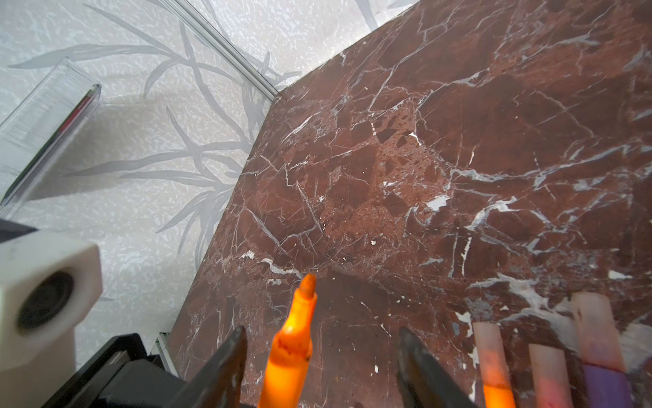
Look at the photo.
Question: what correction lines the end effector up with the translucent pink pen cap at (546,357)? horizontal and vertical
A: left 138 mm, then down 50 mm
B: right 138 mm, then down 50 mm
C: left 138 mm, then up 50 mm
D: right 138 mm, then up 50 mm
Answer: B

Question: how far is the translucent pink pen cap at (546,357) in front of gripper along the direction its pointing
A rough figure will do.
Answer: 21 mm

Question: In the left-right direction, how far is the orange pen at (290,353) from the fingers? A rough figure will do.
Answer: left 8 mm

